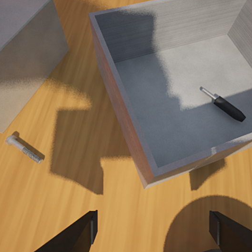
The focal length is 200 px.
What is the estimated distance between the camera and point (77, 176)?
0.179 m

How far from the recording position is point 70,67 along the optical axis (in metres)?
0.226

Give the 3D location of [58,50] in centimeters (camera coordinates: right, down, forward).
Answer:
(-7.1, -8.0, 21.8)

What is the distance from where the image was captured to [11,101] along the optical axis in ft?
0.614

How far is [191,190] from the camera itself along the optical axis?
0.575ft

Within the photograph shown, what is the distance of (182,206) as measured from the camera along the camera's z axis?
170 mm

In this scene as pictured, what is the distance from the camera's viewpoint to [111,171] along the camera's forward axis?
0.595ft

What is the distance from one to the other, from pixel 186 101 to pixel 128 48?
82 mm

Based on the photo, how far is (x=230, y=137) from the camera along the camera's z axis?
0.192 meters

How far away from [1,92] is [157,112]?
137 millimetres

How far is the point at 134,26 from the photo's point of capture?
7.45 inches

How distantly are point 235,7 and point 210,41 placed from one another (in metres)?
0.042

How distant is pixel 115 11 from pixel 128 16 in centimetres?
1.4

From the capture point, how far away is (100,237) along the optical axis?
0.161 m

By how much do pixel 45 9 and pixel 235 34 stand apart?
0.206 m

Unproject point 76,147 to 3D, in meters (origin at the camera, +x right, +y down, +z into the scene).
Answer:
(-0.045, 0.020, 0.190)

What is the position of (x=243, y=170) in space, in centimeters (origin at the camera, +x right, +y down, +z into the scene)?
(10.9, 4.1, 18.2)

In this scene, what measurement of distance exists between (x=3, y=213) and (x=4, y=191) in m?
0.017
